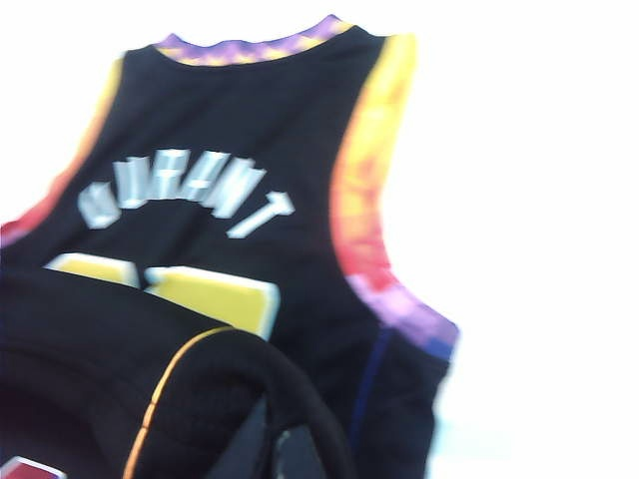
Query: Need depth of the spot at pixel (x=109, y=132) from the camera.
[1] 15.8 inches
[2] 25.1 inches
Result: 1
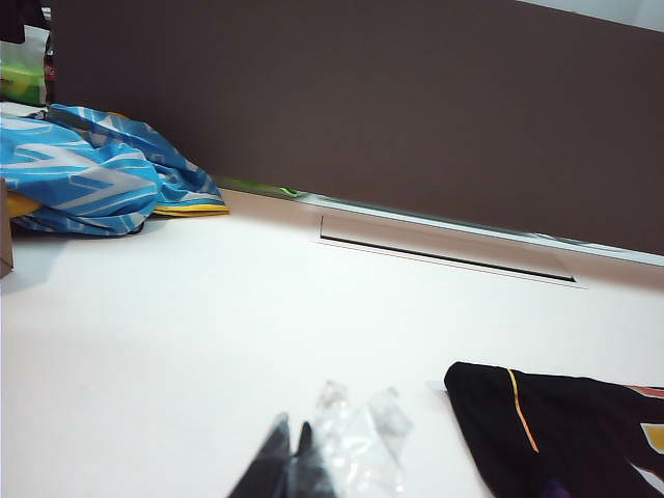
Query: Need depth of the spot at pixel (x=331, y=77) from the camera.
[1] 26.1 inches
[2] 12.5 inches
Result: 1
